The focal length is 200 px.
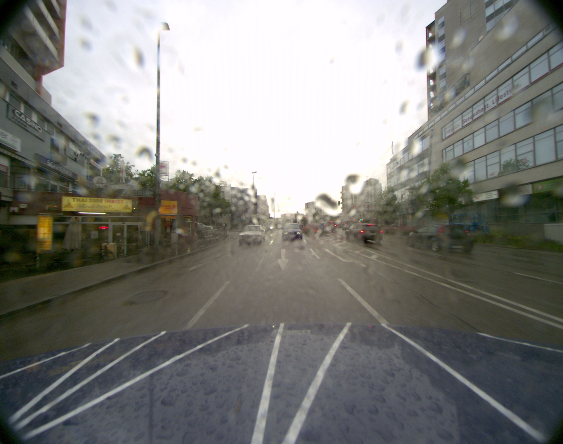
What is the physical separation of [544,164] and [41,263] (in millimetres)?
36395

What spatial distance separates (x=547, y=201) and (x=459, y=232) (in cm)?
2438

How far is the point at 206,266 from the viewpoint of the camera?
7785mm

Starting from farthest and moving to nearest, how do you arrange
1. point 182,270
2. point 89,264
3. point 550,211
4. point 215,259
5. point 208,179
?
point 208,179, point 550,211, point 89,264, point 215,259, point 182,270

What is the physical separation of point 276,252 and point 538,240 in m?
14.9

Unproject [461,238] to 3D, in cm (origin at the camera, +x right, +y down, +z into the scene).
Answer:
(808, 64, 891)

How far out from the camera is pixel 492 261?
8.42 m

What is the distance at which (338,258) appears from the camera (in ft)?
29.1

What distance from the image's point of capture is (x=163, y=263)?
26.3ft

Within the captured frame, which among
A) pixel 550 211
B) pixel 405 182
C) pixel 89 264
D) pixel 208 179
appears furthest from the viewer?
pixel 208 179

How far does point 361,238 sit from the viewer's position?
43.2 ft

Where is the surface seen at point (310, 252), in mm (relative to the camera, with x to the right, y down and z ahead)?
(1493, 1491, 10436)

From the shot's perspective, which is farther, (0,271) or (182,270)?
(0,271)

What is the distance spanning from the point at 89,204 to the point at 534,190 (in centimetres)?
3553

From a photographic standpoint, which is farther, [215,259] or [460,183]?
[460,183]

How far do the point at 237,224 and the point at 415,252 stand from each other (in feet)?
192

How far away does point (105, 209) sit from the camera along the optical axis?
11.4m

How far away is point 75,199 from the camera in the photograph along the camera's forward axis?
10.9 meters

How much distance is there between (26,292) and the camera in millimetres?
4712

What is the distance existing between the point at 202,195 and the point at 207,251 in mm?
43826

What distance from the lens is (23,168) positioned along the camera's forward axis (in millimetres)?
13509

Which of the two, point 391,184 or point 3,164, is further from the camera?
point 391,184

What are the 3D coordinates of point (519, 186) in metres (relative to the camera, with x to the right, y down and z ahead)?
(24.66, -3.93, 20.57)
